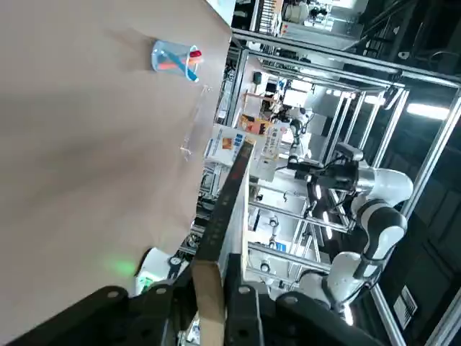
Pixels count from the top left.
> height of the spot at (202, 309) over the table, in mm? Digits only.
356
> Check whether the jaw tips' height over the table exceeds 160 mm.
yes
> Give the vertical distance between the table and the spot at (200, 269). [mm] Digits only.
352
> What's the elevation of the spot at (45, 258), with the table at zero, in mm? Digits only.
0
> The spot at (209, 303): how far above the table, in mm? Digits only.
359
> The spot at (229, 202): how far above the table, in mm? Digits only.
351
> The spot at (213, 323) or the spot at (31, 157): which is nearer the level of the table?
spot at (31, 157)
